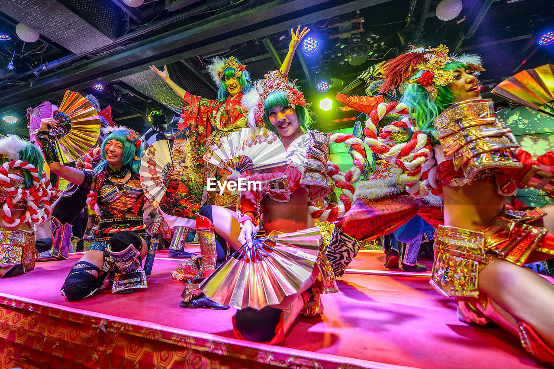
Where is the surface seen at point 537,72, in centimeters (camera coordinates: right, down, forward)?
(132, -57, 129)

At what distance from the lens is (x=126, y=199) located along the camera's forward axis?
7.06ft

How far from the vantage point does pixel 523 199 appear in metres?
3.24

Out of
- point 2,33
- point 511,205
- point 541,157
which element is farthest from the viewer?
point 2,33

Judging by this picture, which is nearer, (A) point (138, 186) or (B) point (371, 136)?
(B) point (371, 136)

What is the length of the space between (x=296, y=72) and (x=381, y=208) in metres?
4.09

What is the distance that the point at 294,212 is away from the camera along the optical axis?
134 cm

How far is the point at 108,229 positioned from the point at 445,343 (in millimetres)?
2368

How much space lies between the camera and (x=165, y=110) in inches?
230

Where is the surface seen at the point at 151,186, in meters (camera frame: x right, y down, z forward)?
(-0.92, 0.01, 1.86)

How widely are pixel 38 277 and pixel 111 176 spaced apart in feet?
4.41

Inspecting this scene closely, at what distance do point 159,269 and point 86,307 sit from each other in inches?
50.2

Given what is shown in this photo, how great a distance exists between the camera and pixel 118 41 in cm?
369

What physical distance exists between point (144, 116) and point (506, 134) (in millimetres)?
7337

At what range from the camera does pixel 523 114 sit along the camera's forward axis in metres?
2.36

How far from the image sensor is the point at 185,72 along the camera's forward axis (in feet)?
15.3

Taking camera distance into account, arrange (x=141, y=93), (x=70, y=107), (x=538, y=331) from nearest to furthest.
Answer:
(x=538, y=331)
(x=70, y=107)
(x=141, y=93)

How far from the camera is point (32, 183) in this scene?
2.60m

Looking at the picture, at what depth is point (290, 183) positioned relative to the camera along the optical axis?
4.19ft

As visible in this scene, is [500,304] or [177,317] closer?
[500,304]

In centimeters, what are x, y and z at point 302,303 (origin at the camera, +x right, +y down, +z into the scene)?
(12, 57, 122)

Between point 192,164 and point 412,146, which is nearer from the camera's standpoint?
point 412,146

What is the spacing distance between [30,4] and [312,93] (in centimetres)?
443
